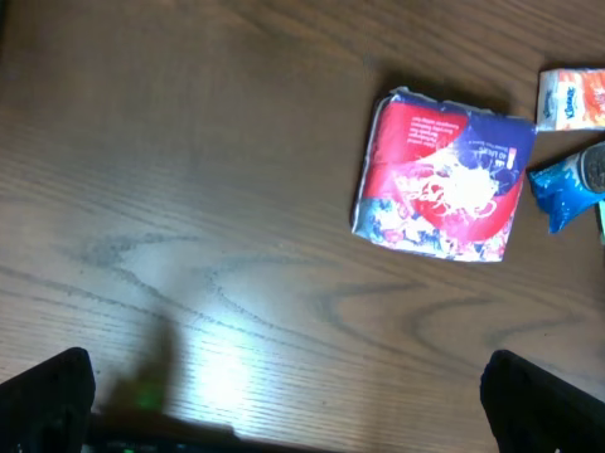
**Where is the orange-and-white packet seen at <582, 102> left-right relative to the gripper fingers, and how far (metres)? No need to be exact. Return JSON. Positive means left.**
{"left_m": -0.26}

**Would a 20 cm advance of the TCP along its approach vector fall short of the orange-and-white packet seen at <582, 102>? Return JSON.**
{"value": true}

